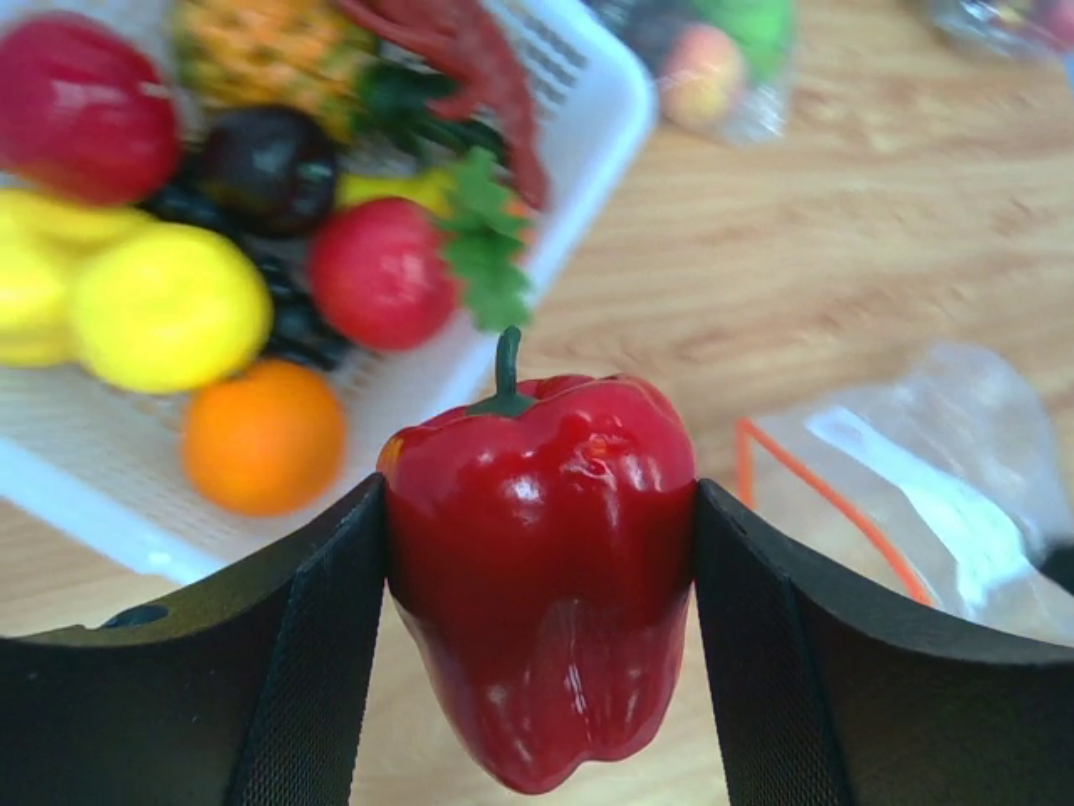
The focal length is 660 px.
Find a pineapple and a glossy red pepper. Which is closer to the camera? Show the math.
Pineapple: pixel (296, 54), depth ≈ 31.0 cm
Glossy red pepper: pixel (542, 499), depth ≈ 11.9 cm
Comparison: 11.9 < 31.0
Closer to the camera: glossy red pepper
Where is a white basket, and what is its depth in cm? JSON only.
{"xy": [88, 449], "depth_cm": 27.7}
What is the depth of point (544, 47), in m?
0.375
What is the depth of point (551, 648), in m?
0.130
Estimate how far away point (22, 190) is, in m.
0.287
